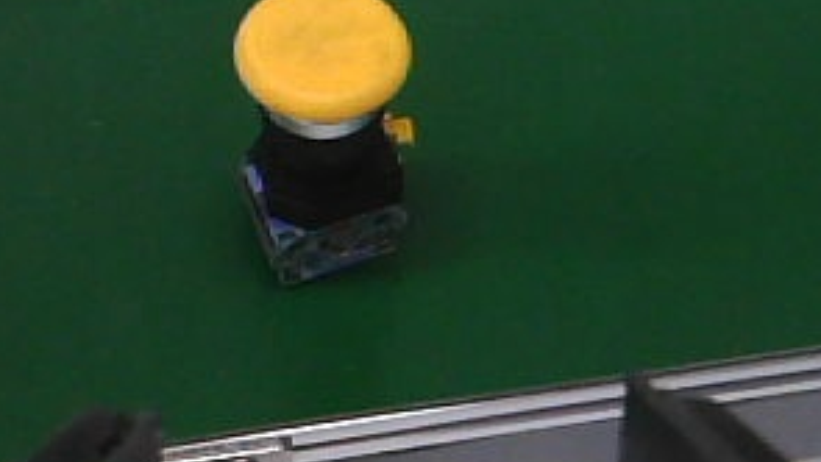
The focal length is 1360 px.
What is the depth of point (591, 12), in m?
0.40
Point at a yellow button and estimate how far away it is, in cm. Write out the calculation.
Location: (318, 43)
Edges: (235, 51), (410, 51)
Size in pixels = 410 - 235 = 175 px
Physical size ~ 3.7 cm
Depth = focal length * physical size / size in pixels = 1360 * 3.7 / 175 = 28.8 cm
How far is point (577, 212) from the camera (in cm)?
36.0
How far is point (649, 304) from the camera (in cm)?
34.5
